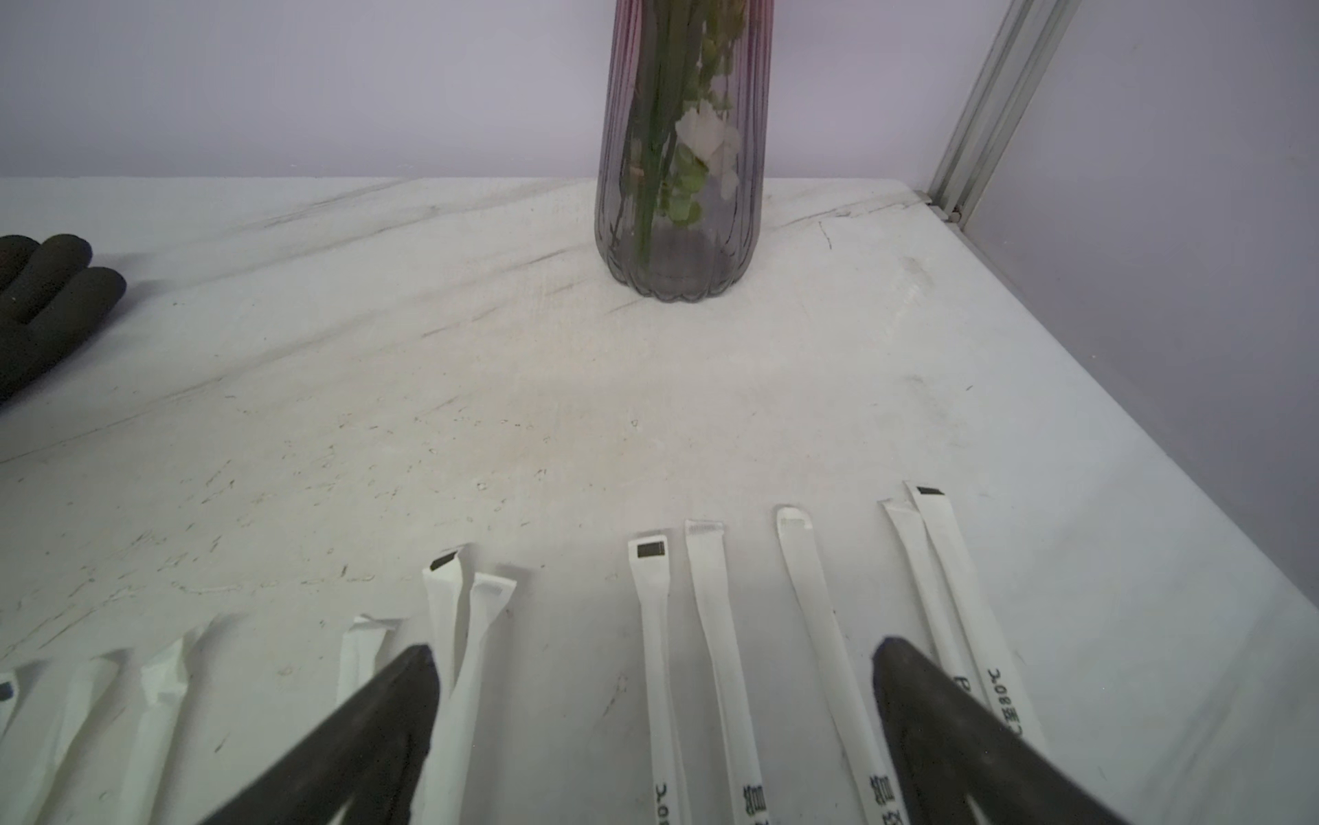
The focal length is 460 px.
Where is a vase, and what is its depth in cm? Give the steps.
Position in the image: (678, 214)
Edge pixels: (602, 143), (763, 153)
Size in the image = √((763 − 602)² + (153 − 143)²) = 161 px
Actual size ≈ 9.1 cm
Distance = focal length × actual size / size in the image = 460 × 9.1 / 161 = 26.0 cm
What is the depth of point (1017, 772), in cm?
6.2
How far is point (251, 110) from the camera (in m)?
0.353
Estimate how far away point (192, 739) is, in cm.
13.6
